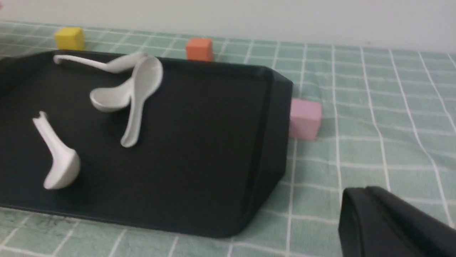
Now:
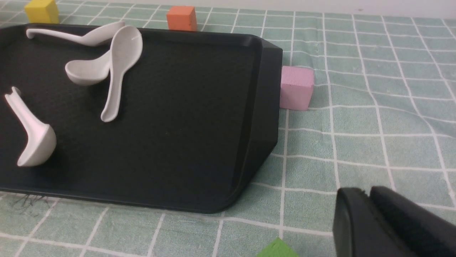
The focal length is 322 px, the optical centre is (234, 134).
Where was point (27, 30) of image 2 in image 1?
[56, 56]
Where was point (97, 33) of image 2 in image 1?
[121, 62]
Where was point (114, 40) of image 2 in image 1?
[137, 70]
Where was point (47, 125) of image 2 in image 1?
[73, 150]
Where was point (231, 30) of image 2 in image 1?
[245, 61]
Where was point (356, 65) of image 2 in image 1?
[363, 98]
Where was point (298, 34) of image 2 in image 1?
[308, 65]
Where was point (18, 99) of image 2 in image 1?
[46, 123]
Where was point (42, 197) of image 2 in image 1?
[65, 217]
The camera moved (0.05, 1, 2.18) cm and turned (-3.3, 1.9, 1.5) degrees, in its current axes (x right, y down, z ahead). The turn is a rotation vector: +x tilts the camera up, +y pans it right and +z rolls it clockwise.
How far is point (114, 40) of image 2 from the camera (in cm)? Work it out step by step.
Match in image 1: (137, 70)
Lens distortion: small
Without the rotation = (137, 70) rotated by (3.3, -1.9, -1.5) degrees = (122, 52)
Disparity in y = 52 − 40 = 12 px
Pixels from centre = 52 − 134 = -82 px
Depth = (focal length × move down − pixels from centre × move ahead) / disparity = (322 × 1 − (-82) × 2.18) / 12 = (322 − (-178.76)) / 12 = 500.76 / 12 = 41.7 cm
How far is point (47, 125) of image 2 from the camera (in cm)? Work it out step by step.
Match in image 1: (73, 150)
Lens distortion: small
Without the rotation = (73, 150) rotated by (3.3, -1.9, -1.5) degrees = (60, 136)
Disparity in x = 60 − 47 = 13 px
Pixels from centre = 60 − 234 = -174 px
Depth = (focal length × move right − pixels from centre × move ahead) / disparity = (322 × 0.05 − (-174) × 2.18) / 13 = (16.1 − (-379.32)) / 13 = 395.42 / 13 = 30.4 cm
